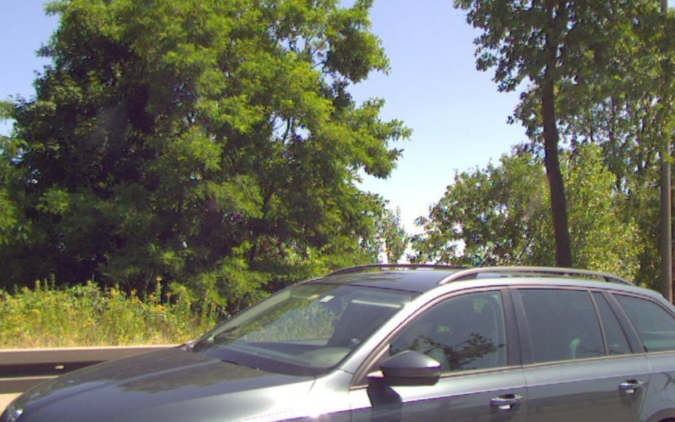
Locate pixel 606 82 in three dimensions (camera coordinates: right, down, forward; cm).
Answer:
(325, -148, 1010)

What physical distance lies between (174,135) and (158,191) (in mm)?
2074

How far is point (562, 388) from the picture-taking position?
164 inches

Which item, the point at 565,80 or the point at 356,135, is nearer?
the point at 565,80

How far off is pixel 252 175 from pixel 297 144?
1.43 meters

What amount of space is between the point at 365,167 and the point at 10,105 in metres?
10.3

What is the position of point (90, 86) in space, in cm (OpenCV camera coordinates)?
(-678, -327, 2121)

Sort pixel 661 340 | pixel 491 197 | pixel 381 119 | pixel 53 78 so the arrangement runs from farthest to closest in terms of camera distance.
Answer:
1. pixel 491 197
2. pixel 381 119
3. pixel 53 78
4. pixel 661 340

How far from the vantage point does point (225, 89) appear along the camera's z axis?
20207 millimetres

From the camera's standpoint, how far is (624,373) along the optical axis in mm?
4610

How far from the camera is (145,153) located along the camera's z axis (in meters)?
21.3

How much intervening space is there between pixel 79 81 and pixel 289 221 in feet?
24.7

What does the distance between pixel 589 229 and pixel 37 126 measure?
567 inches

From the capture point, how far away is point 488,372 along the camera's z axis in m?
3.88

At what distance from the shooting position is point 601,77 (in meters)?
9.70

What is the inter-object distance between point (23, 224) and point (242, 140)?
5846mm

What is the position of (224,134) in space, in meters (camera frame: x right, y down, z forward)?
(-3.05, -1.95, 20.93)

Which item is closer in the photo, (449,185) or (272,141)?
(272,141)

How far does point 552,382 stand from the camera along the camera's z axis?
4248 mm

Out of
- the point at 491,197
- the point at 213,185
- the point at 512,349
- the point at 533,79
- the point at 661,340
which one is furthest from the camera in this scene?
the point at 491,197

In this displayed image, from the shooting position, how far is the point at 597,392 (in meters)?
4.28

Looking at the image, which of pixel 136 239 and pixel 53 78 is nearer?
pixel 136 239

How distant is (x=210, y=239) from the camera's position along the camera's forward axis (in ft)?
64.1
